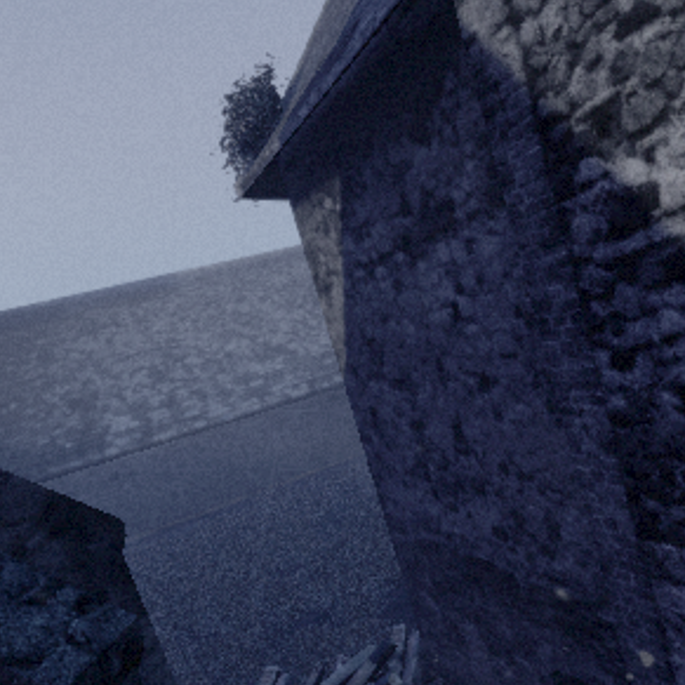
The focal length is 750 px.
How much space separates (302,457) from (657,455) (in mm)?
26411

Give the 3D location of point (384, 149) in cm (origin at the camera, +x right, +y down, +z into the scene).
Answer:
(43, -172, 699)

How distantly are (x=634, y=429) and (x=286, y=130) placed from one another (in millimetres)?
5116

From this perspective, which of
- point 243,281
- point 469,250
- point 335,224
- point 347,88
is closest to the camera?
point 469,250

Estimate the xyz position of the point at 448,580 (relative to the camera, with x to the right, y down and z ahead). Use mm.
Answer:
(1260, 2795, 8547)

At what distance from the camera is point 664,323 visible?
3.20m

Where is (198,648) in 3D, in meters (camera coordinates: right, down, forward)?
(-2.53, 5.62, 13.97)

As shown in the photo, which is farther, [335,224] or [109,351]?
[109,351]

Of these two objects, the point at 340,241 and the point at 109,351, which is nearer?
the point at 340,241

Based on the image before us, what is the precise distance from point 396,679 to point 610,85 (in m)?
8.42

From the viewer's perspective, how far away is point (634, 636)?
160 inches

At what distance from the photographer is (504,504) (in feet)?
22.0

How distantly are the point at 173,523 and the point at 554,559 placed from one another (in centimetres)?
2290

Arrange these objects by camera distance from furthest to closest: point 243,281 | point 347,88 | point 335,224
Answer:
point 243,281
point 335,224
point 347,88

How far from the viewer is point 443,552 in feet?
27.7

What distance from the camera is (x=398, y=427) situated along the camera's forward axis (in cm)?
865

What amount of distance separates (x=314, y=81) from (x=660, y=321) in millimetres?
4807

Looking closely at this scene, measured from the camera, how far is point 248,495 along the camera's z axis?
26.3 meters

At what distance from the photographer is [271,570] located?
1750 centimetres

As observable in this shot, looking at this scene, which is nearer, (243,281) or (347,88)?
(347,88)

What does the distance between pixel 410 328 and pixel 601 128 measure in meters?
4.36

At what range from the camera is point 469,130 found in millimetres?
5551

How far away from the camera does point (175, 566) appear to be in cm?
2040
